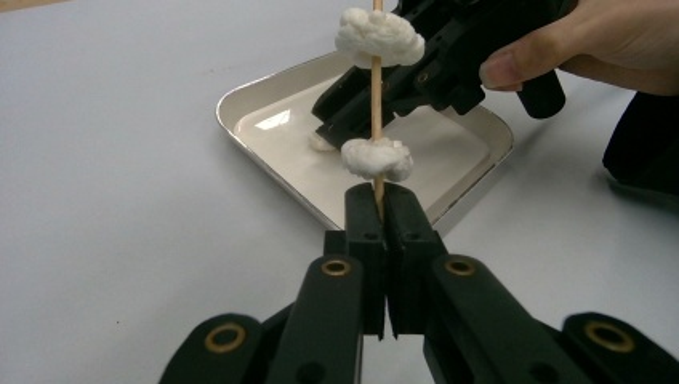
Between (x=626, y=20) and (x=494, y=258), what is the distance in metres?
0.121

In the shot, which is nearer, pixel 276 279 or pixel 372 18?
pixel 372 18

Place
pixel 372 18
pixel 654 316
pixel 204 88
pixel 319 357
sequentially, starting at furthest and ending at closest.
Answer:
pixel 204 88, pixel 654 316, pixel 372 18, pixel 319 357

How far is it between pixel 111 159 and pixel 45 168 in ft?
0.105

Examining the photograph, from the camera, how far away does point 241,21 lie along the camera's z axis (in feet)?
1.089

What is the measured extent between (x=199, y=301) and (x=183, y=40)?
0.241 metres

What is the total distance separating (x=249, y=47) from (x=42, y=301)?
0.236 m

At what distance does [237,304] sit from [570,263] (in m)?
0.171

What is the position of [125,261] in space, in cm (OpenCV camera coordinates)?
(-9.8, 3.2, 15.8)

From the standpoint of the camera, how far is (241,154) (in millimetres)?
212

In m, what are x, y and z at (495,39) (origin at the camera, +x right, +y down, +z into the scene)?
(0.068, -0.067, 0.152)

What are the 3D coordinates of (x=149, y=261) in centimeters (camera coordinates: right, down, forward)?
(-8.8, 3.2, 15.9)

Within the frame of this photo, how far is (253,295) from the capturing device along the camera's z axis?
154mm

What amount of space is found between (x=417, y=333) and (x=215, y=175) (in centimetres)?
15.5

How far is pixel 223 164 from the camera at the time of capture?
0.674ft

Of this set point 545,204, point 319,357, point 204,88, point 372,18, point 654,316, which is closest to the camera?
point 319,357

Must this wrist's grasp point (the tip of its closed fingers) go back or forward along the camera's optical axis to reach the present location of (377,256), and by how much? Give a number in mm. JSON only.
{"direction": "back", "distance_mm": 35}

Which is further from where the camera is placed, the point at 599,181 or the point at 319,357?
the point at 599,181

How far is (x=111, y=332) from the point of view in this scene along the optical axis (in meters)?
0.138

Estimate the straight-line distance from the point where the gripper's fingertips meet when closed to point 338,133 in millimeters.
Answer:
94

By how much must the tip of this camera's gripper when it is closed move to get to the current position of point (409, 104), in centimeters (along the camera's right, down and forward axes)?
(2.6, -5.2, 6.4)

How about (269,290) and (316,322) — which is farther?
(269,290)

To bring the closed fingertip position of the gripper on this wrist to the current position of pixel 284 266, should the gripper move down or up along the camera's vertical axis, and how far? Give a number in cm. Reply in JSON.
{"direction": "down", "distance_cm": 2.8}

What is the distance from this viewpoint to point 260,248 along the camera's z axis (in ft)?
0.558

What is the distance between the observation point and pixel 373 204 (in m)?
0.097

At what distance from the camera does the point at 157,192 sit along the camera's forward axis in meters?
0.186

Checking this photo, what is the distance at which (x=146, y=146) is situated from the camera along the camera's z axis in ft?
0.684
